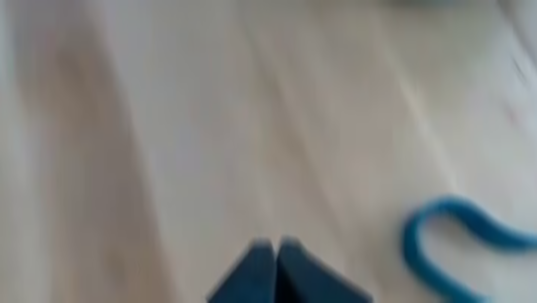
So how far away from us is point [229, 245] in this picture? About 19.2cm
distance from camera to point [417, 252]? About 20.6cm
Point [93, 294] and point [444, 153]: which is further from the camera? Point [444, 153]
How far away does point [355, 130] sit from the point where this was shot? About 23.3cm
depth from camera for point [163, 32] About 22.9cm
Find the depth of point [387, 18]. About 27.1cm
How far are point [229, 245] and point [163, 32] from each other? About 10.6cm
